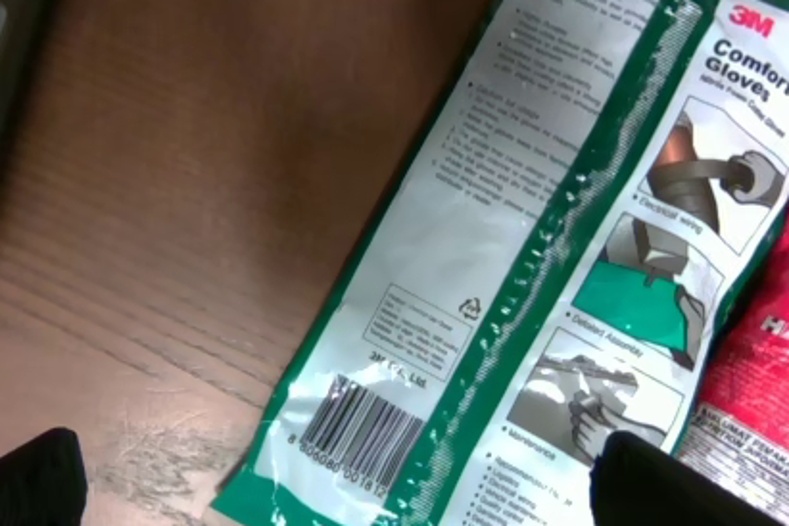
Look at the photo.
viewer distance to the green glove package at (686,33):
0.221 meters.
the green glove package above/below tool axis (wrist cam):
Up: 0.045 meters.
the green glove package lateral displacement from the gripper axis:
Right: 0.128 meters.
